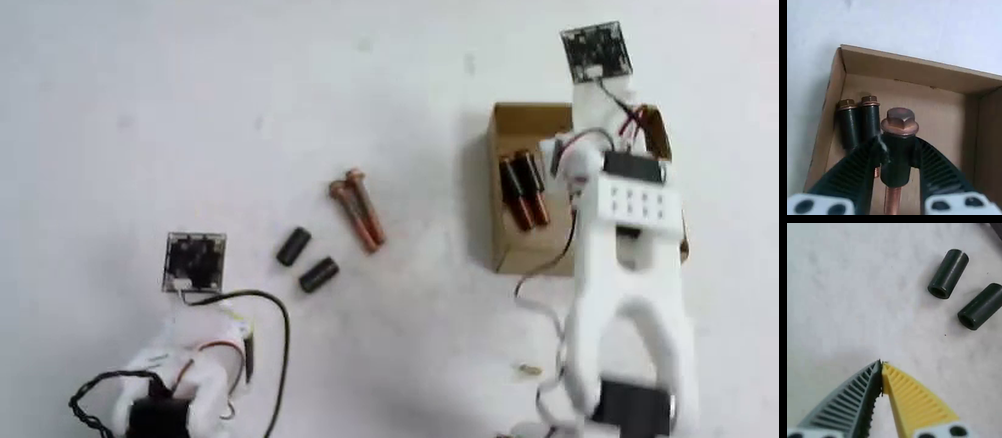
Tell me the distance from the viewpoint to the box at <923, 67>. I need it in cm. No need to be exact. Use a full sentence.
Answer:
The depth of the box at <923, 67> is 18 cm.
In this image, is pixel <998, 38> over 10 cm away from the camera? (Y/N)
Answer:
Y
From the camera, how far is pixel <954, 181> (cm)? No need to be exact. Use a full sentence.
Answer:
The z-distance from the camera to pixel <954, 181> is 9 cm.
